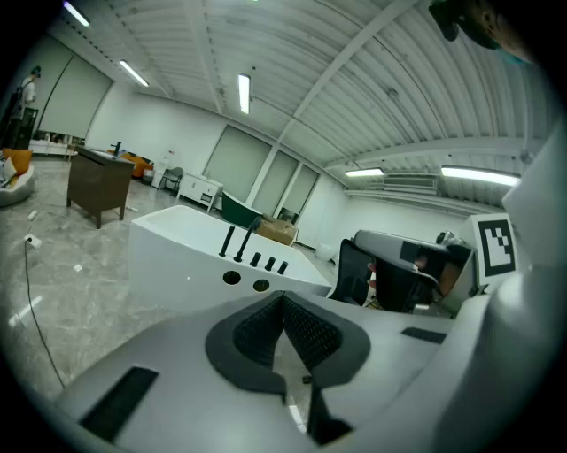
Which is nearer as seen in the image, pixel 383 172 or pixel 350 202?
pixel 383 172

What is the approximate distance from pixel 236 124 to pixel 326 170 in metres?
3.280

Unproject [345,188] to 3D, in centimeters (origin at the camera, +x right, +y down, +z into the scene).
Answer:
(240.0, -144.2, 475.3)

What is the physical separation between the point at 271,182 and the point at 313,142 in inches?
69.24

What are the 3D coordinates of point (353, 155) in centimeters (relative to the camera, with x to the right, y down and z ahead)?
(180.7, -182.7, 295.6)

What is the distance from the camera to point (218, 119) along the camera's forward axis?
3.223m

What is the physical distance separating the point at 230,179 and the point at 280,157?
5.682ft

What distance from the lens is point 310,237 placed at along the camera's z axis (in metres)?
4.901

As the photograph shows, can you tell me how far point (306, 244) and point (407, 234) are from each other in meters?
3.224

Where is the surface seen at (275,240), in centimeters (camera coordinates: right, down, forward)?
(-16.5, 31.3, 298.1)

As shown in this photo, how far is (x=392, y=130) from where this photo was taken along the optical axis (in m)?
1.548

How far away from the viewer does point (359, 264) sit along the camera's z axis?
1.027 meters

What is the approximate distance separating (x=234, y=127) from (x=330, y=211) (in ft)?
14.395

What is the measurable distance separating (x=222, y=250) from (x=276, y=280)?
0.400 meters

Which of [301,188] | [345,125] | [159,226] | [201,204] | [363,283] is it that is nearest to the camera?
[159,226]

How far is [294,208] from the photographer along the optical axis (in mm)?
4601

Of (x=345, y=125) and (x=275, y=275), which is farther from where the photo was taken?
(x=345, y=125)

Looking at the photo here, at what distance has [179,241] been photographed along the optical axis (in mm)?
646

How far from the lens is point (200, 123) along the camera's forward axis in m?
3.095

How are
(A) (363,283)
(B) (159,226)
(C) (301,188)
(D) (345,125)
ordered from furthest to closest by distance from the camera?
(C) (301,188), (D) (345,125), (A) (363,283), (B) (159,226)

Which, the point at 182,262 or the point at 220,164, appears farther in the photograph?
the point at 220,164

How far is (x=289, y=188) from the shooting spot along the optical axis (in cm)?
433.5

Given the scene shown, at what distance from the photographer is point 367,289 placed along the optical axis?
1.037 m
